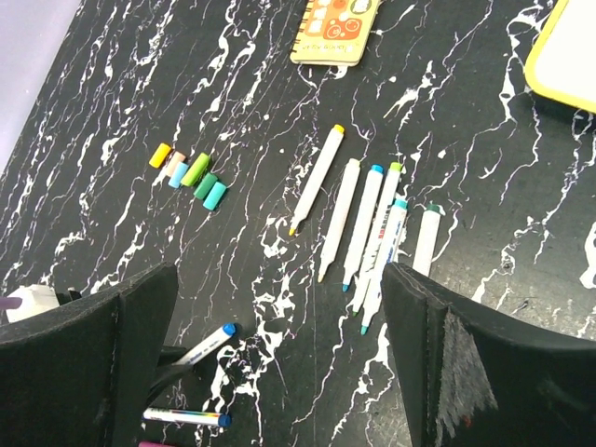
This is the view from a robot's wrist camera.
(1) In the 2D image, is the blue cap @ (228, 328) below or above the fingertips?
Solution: In the 2D image, the blue cap @ (228, 328) is below the fingertips.
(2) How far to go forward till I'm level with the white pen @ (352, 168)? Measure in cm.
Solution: 16.5 cm in the pointing direction.
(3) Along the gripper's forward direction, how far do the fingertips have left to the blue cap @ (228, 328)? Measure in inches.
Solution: 2.5 in along the approach axis.
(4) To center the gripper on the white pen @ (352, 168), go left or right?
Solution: Right, I think.
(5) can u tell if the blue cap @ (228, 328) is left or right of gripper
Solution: Hmm, left.
